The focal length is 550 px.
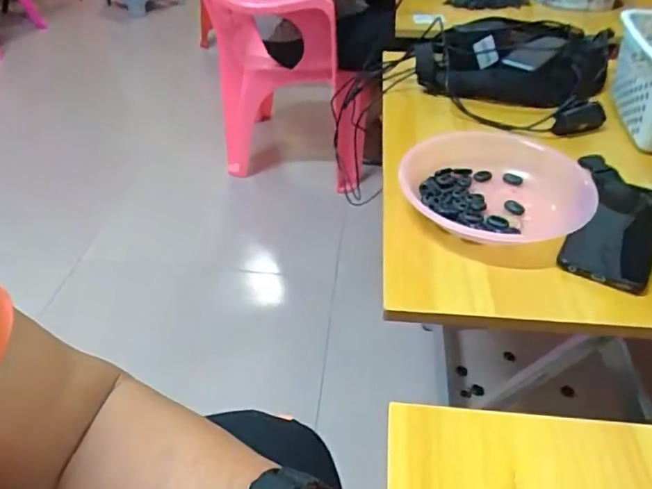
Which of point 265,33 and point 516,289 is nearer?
point 516,289

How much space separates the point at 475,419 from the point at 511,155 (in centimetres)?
33.6

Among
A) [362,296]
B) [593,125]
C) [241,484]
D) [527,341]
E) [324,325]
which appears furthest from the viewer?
[324,325]

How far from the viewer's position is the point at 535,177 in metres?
0.60

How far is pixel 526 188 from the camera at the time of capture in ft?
1.97

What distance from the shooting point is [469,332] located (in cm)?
111.8

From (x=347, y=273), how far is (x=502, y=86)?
64.3 cm

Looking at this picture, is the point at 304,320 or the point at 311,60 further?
the point at 304,320

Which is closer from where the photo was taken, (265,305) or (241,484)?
(241,484)

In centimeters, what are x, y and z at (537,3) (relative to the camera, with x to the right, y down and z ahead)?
(44.7, -50.9, 115.3)

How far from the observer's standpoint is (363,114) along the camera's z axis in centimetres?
93.3

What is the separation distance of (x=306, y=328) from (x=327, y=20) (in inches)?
29.78

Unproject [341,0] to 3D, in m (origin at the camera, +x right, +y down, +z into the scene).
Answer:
(0.038, -0.598, 1.337)

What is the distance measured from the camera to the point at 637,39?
2.301 feet

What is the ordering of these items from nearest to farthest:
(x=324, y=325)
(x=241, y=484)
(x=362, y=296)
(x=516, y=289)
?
(x=241, y=484) < (x=516, y=289) < (x=362, y=296) < (x=324, y=325)

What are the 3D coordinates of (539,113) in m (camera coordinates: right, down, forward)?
(0.289, -0.177, 0.739)

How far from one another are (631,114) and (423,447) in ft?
1.70

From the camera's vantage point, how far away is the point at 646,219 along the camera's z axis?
65.8 cm

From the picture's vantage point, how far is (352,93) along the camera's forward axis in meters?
0.92

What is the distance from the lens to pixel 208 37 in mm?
2136

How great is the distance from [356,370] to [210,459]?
3.564 ft

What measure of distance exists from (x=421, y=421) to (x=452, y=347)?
2.583 ft

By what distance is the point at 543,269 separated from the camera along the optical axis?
1.675 feet
